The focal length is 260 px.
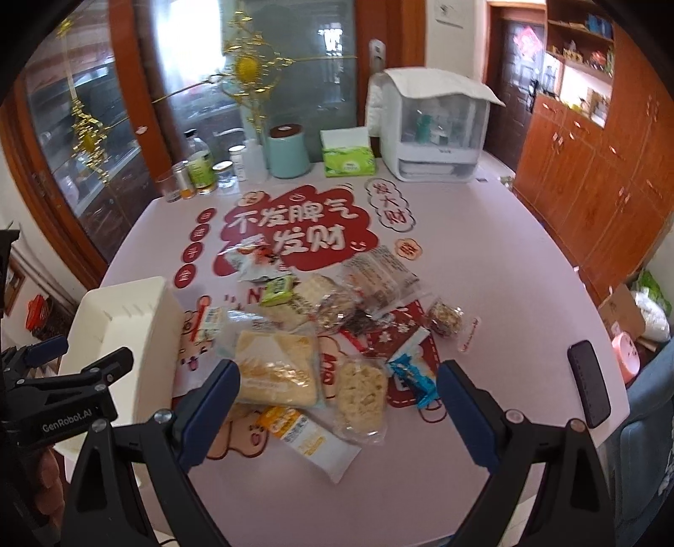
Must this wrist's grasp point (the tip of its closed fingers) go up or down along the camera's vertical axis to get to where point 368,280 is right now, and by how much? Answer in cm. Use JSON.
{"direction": "up", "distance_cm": 4.8}

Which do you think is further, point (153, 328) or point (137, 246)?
point (137, 246)

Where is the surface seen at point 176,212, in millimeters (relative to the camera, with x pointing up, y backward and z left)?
(218, -601, 455)

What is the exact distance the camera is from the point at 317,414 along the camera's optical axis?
0.291 m

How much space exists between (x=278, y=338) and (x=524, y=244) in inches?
21.03

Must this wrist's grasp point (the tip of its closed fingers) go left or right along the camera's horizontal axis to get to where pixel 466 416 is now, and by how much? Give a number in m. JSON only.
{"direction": "right", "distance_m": 0.047}

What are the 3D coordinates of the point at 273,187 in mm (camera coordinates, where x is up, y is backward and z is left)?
(266, -621, 169)

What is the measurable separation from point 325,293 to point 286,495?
11.44 inches

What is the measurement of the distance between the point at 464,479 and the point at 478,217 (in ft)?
1.711

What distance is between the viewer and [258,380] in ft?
0.906

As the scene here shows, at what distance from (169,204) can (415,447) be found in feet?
2.788

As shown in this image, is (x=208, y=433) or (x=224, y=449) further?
(x=224, y=449)

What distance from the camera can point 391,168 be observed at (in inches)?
23.95

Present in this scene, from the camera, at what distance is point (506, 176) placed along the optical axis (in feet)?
6.961

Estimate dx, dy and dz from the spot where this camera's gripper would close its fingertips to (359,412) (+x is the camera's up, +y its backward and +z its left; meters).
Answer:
(-0.103, -0.137, -0.024)

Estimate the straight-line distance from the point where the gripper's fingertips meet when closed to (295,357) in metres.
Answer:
0.185

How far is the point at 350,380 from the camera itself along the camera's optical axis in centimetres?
29.0

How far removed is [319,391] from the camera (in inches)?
11.68

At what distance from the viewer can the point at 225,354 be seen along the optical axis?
295 millimetres

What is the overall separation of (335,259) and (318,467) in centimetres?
33.0

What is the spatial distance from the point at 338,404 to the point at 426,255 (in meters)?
0.303

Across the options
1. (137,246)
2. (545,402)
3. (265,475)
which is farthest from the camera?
(137,246)

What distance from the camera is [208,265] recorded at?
458 millimetres

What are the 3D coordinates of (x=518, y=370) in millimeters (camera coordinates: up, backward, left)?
(-121, -301, -269)

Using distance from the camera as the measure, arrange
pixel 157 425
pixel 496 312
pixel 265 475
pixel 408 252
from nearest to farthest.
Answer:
1. pixel 157 425
2. pixel 265 475
3. pixel 496 312
4. pixel 408 252

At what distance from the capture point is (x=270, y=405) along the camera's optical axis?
274mm

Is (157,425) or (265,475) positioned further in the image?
(265,475)
